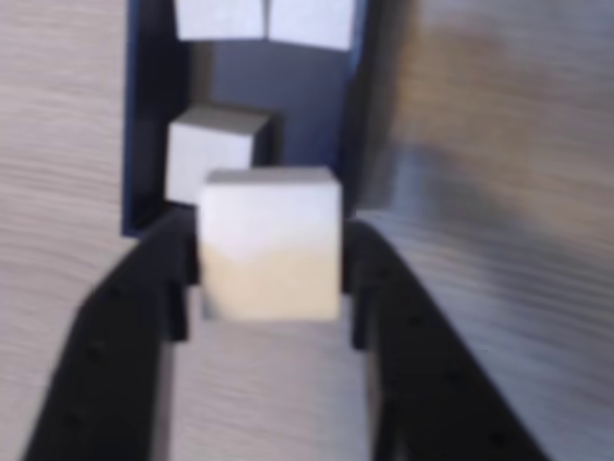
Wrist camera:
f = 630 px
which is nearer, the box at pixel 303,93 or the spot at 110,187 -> box at pixel 303,93
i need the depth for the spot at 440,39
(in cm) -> 17.1
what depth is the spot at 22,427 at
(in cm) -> 25.8
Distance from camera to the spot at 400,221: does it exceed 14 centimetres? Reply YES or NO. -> YES
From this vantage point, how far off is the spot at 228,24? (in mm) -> 163
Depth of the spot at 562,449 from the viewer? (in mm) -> 208
